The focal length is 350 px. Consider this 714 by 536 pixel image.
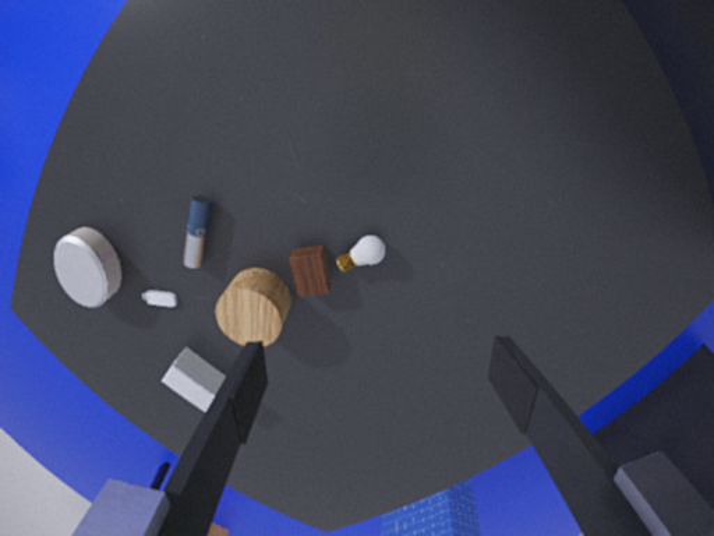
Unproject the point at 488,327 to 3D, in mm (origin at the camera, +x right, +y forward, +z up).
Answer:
(133, 338, -60)

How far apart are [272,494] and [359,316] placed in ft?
1.34

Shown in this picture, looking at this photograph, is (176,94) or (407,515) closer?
(176,94)

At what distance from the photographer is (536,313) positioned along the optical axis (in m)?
0.33

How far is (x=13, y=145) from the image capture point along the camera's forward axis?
98.2 cm

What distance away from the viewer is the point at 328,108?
258 millimetres

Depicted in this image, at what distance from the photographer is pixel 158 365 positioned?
388 millimetres

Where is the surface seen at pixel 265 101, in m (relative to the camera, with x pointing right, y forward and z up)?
(-0.073, 0.256, 0.133)

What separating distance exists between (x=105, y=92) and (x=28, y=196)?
149.9 centimetres

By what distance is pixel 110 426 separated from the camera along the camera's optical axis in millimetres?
1728

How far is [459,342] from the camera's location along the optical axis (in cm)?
34.7

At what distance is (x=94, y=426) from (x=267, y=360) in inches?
93.94

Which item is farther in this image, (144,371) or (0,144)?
(0,144)

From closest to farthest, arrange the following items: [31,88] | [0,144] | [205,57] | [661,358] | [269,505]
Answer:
[205,57] → [269,505] → [31,88] → [0,144] → [661,358]

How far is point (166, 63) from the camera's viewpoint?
0.789 feet

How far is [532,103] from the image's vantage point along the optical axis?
0.24 meters

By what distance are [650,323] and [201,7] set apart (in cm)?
57.8
